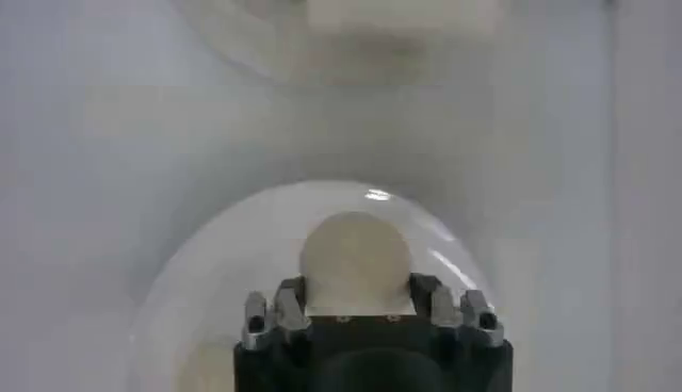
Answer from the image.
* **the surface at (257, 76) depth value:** 30.9cm
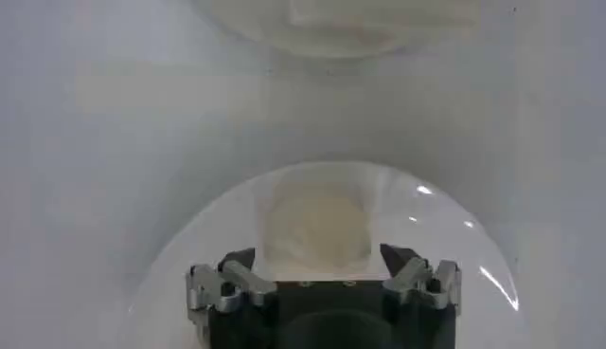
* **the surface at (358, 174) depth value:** 22.8cm
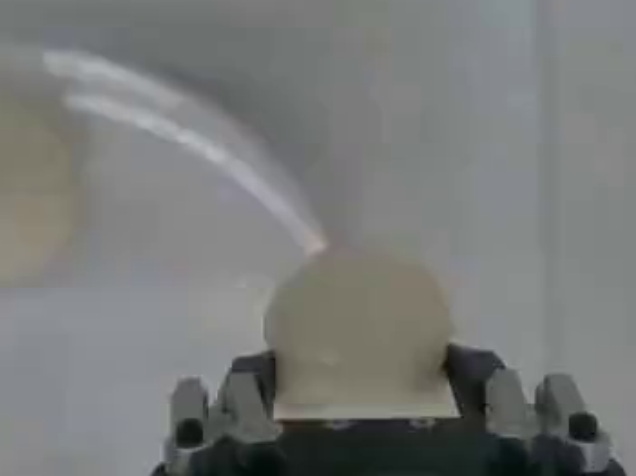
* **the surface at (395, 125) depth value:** 34.9cm
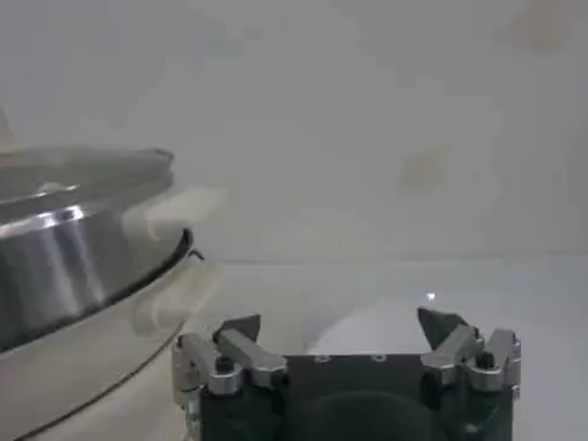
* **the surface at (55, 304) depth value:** 21.6cm
